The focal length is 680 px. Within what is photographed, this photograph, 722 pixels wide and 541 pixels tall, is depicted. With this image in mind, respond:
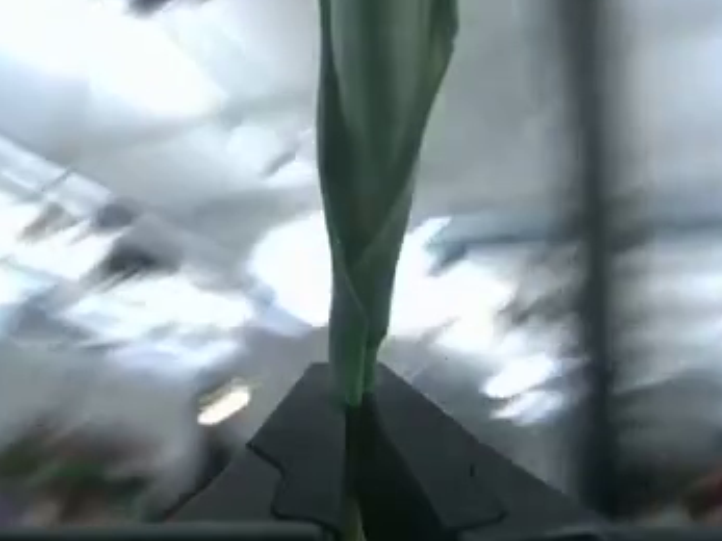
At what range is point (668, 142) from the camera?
3269mm

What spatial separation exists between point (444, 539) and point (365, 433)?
0.086 feet

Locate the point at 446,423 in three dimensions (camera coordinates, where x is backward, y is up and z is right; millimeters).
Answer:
(-83, -19, 10)

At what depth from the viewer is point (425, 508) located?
0.219ft

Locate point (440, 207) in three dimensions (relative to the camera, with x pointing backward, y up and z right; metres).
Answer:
(-3.782, 0.348, 0.419)

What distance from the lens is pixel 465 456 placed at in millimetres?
74

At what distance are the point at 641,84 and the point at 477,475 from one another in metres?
3.189

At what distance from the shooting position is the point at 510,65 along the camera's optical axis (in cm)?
285.9

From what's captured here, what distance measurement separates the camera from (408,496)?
0.072 metres

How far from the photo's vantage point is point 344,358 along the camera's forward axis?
0.098 metres

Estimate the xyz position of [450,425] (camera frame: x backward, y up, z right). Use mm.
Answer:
(-83, -19, 10)

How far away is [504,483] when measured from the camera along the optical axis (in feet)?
0.226

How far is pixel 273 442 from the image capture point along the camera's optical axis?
0.246ft

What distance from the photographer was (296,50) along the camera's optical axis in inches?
105.42

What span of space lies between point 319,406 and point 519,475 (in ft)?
0.088
